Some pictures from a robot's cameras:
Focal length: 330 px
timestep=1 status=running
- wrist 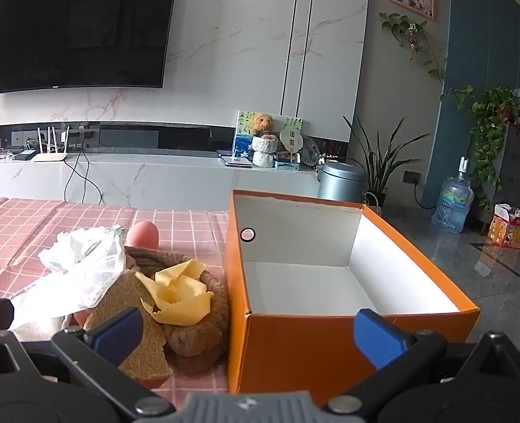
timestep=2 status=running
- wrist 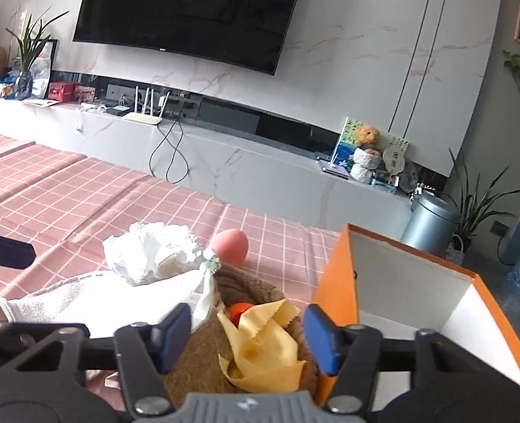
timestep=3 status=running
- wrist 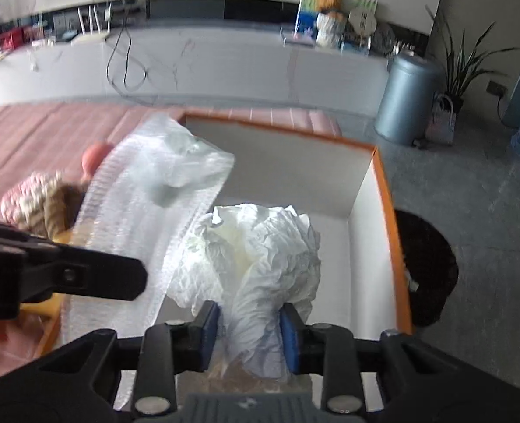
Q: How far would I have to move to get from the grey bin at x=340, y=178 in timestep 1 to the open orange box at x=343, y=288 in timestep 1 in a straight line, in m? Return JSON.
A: {"estimate_m": 1.20}
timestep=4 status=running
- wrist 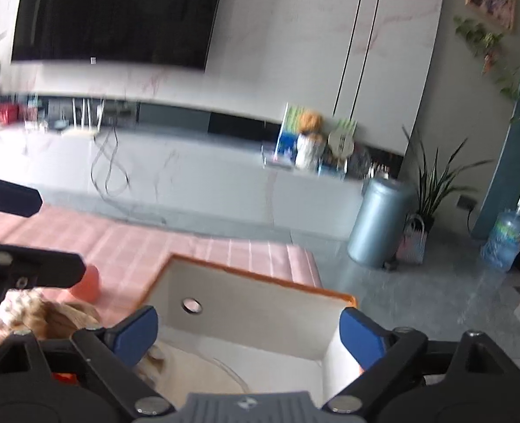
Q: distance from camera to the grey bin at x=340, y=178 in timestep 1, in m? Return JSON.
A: {"estimate_m": 1.60}
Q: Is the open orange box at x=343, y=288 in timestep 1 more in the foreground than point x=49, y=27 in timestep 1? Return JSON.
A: {"estimate": true}
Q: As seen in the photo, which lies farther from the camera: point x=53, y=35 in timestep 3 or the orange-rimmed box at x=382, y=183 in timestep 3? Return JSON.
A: {"estimate": "point x=53, y=35 in timestep 3"}
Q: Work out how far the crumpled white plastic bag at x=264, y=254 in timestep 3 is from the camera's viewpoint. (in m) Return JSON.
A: {"estimate_m": 0.14}
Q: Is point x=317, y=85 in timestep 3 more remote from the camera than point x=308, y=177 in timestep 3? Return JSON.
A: {"estimate": true}
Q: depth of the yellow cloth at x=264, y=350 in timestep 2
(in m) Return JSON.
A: {"estimate_m": 0.25}
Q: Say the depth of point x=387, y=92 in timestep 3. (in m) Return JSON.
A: {"estimate_m": 1.36}
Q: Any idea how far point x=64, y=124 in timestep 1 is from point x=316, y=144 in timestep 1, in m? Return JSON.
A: {"estimate_m": 1.52}
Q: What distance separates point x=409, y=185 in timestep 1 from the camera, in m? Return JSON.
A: {"estimate_m": 2.27}
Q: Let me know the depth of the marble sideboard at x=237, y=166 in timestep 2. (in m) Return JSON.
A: {"estimate_m": 1.61}
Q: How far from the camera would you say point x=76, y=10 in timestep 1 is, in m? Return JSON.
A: {"estimate_m": 1.32}
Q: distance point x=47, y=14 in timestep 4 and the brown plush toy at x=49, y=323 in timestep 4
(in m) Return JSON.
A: {"estimate_m": 1.84}
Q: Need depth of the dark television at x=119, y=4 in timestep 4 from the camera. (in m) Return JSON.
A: {"estimate_m": 1.32}
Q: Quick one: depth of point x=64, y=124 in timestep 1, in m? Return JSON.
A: {"estimate_m": 1.62}
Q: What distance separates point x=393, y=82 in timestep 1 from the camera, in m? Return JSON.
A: {"estimate_m": 1.97}
